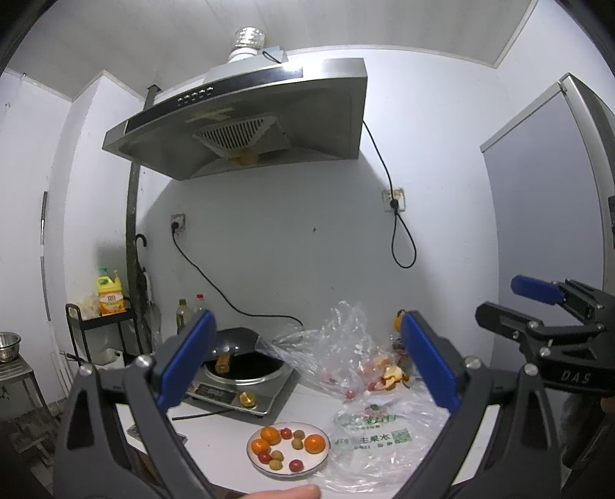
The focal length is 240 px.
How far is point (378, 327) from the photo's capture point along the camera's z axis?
89.9cm

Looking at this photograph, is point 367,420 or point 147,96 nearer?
point 367,420

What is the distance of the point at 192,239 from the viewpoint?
104.3 cm

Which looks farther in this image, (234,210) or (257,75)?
(234,210)

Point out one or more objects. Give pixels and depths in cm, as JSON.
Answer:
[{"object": "counter", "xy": [215, 434], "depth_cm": 41.7}]

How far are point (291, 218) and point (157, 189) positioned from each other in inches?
31.53

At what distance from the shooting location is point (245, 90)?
45.9 cm

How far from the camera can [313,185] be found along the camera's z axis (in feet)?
3.161

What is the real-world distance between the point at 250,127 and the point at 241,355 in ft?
2.544

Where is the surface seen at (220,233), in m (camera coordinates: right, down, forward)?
(-0.390, -0.064, 1.019)

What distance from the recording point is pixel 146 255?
109.0 cm

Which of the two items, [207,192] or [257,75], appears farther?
[207,192]

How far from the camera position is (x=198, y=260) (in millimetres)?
1033

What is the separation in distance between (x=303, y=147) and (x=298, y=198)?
0.222 m

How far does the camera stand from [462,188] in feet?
2.819

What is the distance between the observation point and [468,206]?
854 mm

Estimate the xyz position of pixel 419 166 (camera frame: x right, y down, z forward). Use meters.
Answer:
(0.491, -0.354, 0.894)

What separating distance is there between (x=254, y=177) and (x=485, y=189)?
3.547 ft
